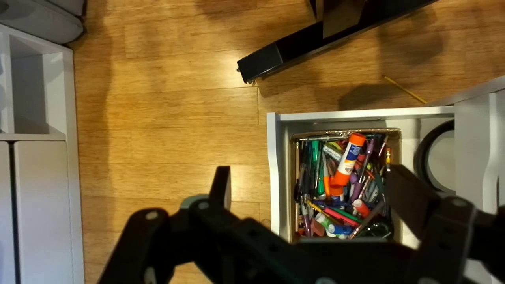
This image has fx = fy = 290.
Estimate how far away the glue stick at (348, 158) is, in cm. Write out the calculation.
Actual span ≈ 10.6 cm
Endpoints: (338, 184), (359, 134)
Apparent span = √((359 − 338)² + (184 − 134)²) = 54 px
Distance from the camera = focal length × actual span / apparent span = 290 × 10.6 / 54 = 56.9 cm
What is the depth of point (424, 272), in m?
0.072
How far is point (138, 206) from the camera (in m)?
1.178
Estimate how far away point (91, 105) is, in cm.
123.5
